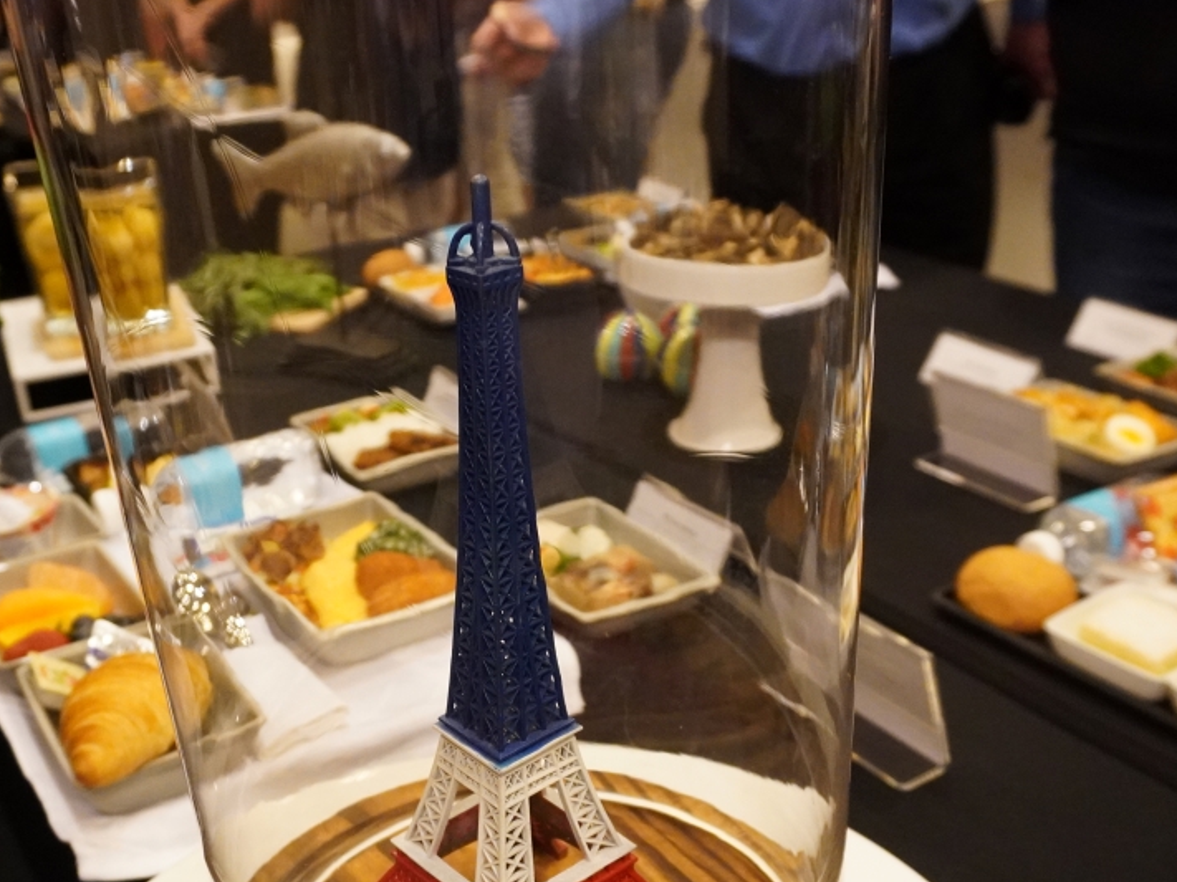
estimated depth of the black trousers near column 914, row 141 ... 2063 millimeters
Distance (the bowl of food near column 134, row 722, the black trousers near column 914, row 141) ... 1520 millimeters
measured distance the small white dish near column 353, row 632 to the surface at column 389, row 110 ... 326 millimeters
range to the surface at column 389, row 110 ... 852 millimeters
camera depth of the bowl of food near column 134, row 722 ... 935 millimeters
